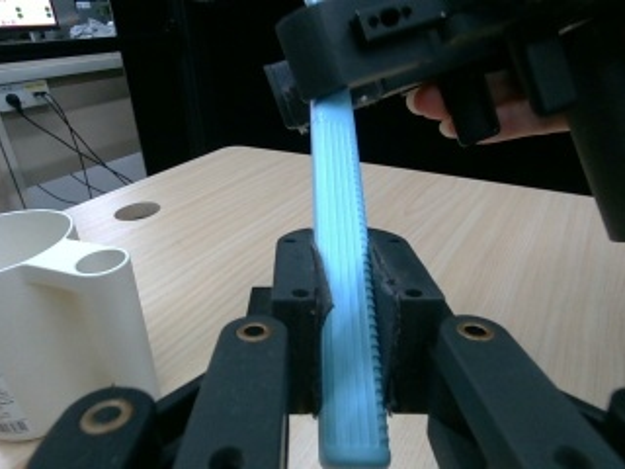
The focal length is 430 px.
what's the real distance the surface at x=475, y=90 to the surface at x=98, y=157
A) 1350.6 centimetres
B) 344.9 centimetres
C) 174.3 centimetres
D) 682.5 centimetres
C
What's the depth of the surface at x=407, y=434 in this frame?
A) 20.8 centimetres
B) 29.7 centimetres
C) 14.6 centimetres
A
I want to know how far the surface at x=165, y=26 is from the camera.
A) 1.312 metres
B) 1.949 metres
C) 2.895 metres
A
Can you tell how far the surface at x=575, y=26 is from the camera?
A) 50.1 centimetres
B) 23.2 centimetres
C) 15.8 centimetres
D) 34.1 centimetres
C
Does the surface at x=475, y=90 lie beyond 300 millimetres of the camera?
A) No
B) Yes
A
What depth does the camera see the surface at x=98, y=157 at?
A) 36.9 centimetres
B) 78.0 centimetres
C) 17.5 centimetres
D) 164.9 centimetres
D
